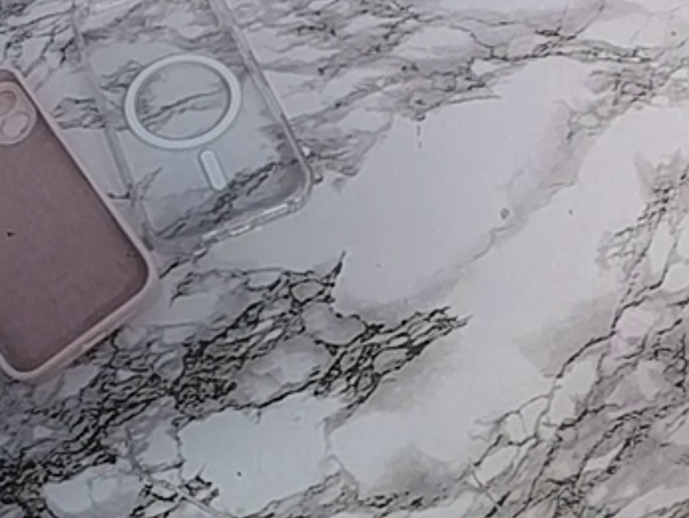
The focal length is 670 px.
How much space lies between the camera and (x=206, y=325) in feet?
0.872

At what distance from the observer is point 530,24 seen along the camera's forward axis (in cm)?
35.0

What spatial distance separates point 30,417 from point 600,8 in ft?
1.209

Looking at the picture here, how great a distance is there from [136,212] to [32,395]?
8.9 centimetres

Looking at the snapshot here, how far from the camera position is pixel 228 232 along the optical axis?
281mm

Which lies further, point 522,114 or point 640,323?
point 522,114

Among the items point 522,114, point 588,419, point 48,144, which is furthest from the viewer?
point 522,114

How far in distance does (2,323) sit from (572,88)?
0.976 feet

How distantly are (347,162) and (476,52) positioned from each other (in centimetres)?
10.0

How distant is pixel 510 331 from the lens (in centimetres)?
27.8

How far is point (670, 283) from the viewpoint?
0.296 metres

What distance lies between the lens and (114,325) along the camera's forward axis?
0.256 meters

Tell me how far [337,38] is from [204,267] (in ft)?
0.456

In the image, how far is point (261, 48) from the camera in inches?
12.74

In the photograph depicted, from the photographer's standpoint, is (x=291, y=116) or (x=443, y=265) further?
(x=291, y=116)

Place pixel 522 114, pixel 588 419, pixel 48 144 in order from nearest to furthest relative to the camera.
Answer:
1. pixel 588 419
2. pixel 48 144
3. pixel 522 114

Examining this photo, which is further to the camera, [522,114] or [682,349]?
[522,114]

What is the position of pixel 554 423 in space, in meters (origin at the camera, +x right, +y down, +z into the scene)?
(0.088, 0.067, 0.264)

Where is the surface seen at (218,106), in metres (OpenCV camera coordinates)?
(-0.059, -0.072, 0.307)

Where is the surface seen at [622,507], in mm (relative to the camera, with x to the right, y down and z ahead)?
(118, 102, 252)

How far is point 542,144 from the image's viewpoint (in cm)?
31.8

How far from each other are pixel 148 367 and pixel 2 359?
0.061 meters

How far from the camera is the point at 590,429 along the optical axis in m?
0.264
